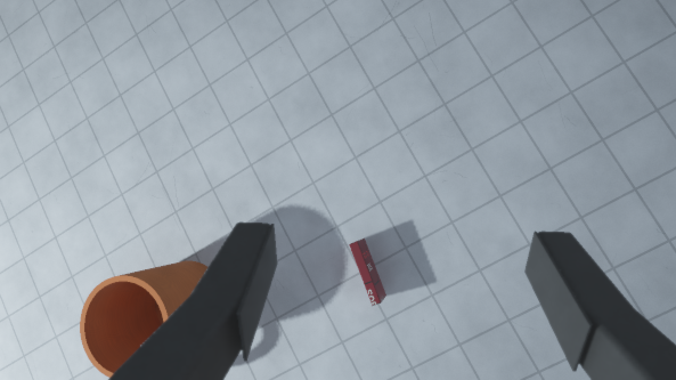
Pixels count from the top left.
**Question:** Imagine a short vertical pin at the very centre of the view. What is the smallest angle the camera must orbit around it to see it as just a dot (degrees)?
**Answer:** 16

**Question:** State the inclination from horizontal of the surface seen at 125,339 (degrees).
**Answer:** 90

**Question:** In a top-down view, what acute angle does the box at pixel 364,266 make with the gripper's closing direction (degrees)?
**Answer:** 67

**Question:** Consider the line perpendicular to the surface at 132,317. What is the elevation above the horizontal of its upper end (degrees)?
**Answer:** 1

